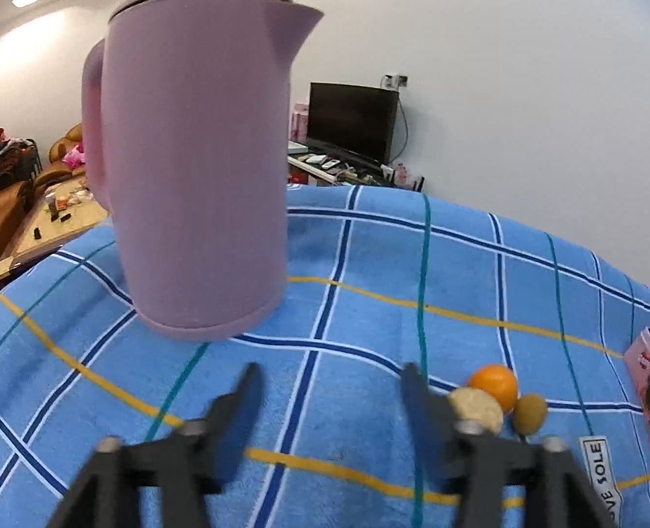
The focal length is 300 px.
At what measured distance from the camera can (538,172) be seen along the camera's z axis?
3.459ft

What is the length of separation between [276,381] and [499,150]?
1.47 meters

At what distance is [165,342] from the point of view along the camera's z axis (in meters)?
0.19

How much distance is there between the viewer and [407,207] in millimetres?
292

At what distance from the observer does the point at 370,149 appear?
5.495 ft

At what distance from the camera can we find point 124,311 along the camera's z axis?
8.05 inches

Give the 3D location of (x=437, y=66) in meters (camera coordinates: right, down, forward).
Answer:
(0.593, -1.094, 1.283)

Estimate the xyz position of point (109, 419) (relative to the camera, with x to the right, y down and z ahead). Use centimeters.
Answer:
(-13.2, 8.9, 12.7)

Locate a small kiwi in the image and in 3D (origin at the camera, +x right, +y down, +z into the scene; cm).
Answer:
(530, 412), at (13.3, 9.2, 14.1)

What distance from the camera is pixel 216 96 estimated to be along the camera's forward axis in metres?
0.13

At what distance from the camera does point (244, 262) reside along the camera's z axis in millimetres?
186

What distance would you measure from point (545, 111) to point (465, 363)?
1371 millimetres

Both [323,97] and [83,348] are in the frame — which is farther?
[323,97]

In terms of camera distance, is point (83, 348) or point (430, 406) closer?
point (430, 406)

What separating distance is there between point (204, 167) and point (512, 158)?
144.5 centimetres

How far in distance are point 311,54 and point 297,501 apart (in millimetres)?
2645

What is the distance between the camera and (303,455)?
4.89 inches
